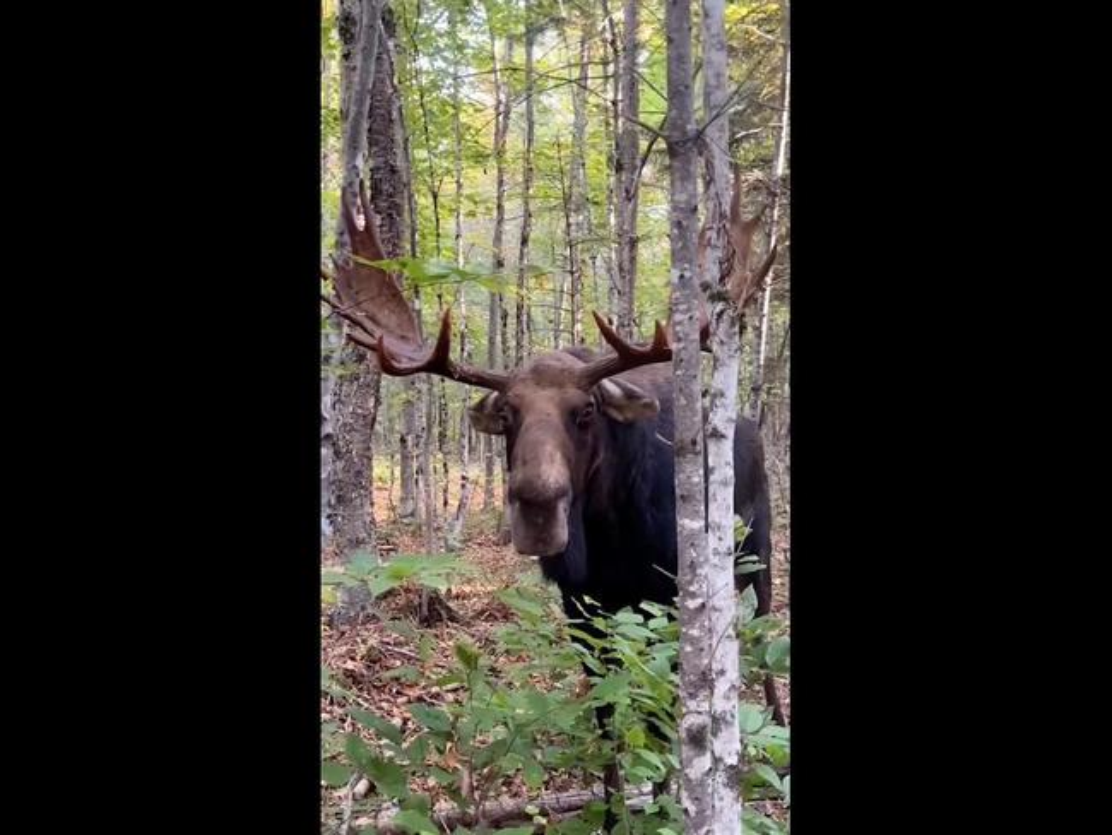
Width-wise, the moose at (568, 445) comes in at 4.2 feet.
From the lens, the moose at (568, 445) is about 12.2 feet away.
